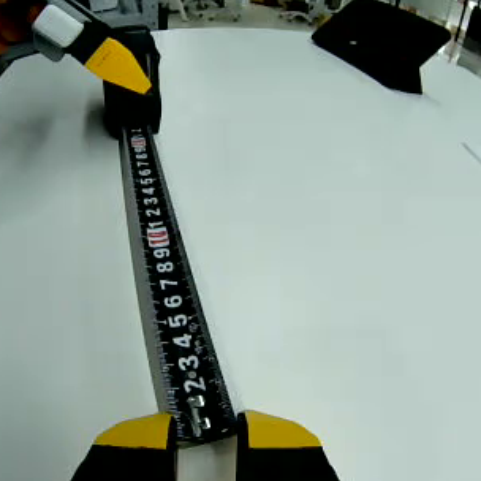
The distance between the lens and the tape measure is 122 mm.
The real width of the tape measure is roughly 27 mm.
